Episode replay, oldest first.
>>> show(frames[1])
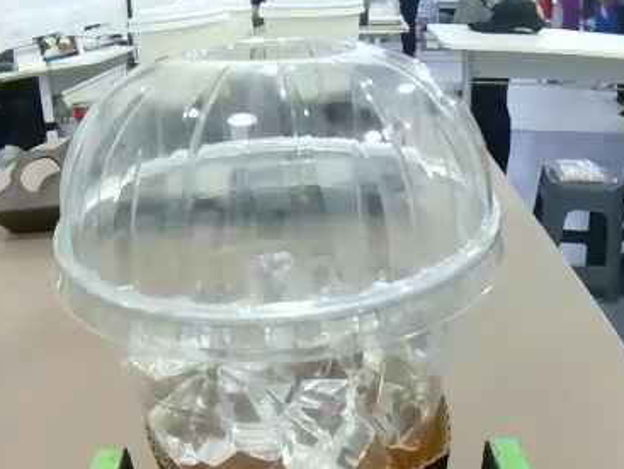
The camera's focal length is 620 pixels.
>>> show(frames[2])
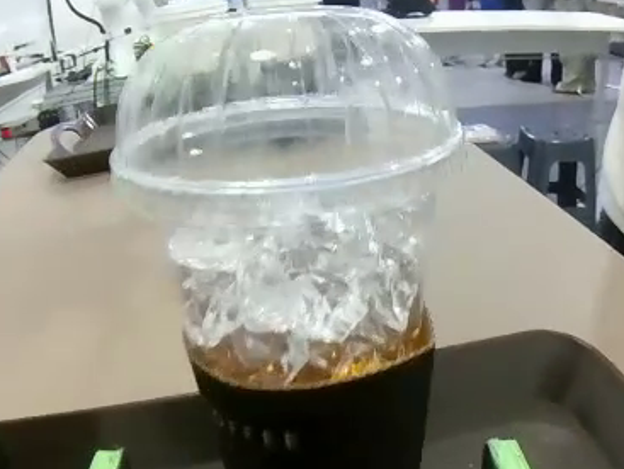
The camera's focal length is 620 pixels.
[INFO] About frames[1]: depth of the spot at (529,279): 383 mm
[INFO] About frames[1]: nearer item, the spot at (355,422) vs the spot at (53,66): the spot at (355,422)
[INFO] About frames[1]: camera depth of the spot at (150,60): 489 mm
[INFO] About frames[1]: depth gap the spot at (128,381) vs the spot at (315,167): 219 mm
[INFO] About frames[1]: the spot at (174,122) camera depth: 99 mm
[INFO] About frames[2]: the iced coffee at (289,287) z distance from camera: 146 mm
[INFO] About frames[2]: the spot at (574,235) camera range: 426 mm
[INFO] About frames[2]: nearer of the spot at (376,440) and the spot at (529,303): the spot at (376,440)
